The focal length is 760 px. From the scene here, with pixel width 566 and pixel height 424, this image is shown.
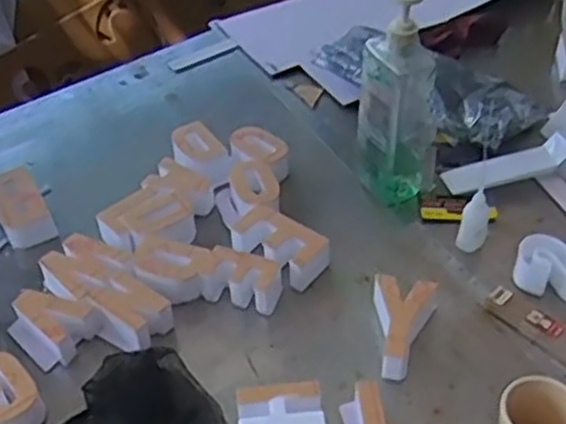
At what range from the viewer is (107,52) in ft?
6.78

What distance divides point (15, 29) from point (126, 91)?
2.654 feet

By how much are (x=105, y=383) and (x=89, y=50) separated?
4.636ft

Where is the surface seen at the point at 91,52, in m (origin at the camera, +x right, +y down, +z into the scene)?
(-0.505, -0.423, 2.041)

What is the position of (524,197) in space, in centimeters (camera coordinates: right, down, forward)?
(32.6, -2.0, 102.0)

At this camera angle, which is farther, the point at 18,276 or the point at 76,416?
the point at 18,276

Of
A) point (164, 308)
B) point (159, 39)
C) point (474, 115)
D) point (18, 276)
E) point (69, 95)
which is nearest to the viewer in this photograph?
point (164, 308)

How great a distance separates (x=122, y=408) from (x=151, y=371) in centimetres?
5.4

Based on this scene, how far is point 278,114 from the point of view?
1.20 m

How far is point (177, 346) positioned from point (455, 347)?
315mm

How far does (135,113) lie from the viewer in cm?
121.0

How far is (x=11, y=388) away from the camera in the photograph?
30.63 inches

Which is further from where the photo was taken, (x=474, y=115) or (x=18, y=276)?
(x=474, y=115)

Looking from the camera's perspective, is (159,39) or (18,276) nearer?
(18,276)

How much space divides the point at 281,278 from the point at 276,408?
19.1 centimetres

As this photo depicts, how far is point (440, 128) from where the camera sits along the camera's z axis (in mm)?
1097

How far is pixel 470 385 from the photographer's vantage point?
2.650 ft

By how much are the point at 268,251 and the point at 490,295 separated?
0.874ft

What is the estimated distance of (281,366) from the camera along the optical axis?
827mm

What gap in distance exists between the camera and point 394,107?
0.95 meters

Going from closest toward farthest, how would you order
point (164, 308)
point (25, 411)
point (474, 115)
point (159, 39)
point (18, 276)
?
point (25, 411) → point (164, 308) → point (18, 276) → point (474, 115) → point (159, 39)

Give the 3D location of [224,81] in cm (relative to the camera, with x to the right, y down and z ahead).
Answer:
(-9.6, -21.7, 127.1)

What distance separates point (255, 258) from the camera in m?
0.90
